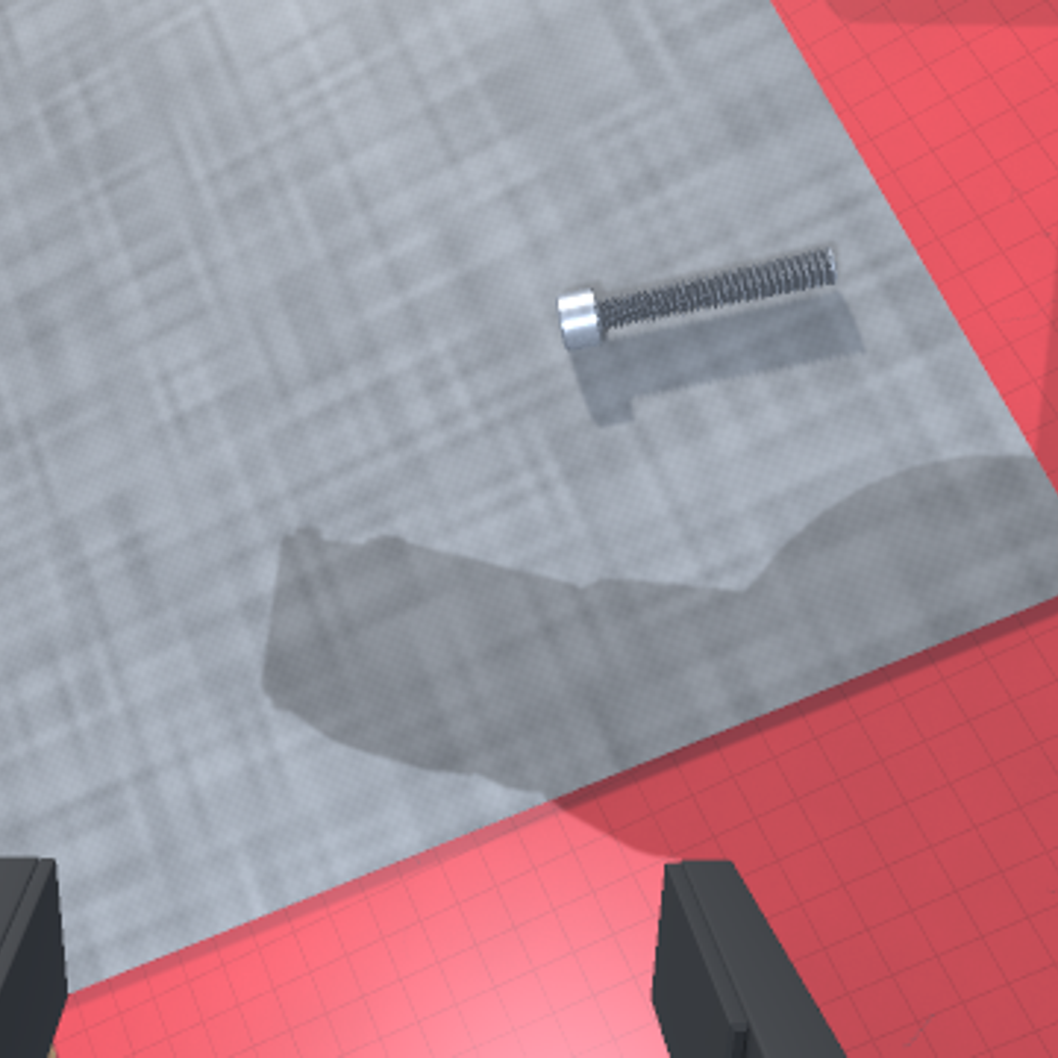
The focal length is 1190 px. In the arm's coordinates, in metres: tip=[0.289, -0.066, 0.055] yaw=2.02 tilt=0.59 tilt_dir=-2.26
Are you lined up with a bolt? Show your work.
Bolt: pixel (689, 295)
Spot straight below the gripper: (500, 864)
Error right in the picture ≈ 0.043 m
Error up in the picture ≈ 0.116 m
Picture right, in the arm's axes = (cos(yaw), sin(yaw)) = (cos(2.02), sin(2.02)) = (-0.434, 0.901)
Picture up, in the arm's axes = (-sin(yaw), cos(yaw)) = (-0.901, -0.434)
Move = error right · picture right + error up · picture up = 0.043 · (-0.434, 0.901) + 0.116 · (-0.901, -0.434) = (-0.123, -0.012) m
Goal = tip + move = (0.289, -0.066) + (-0.123, -0.012) = (0.166, -0.078) m
Length of the move = √((-0.123)² + (-0.012)²) = 0.124 m
Lined up (within 0.02 m)? 0.124 ≥ 0.02, so no
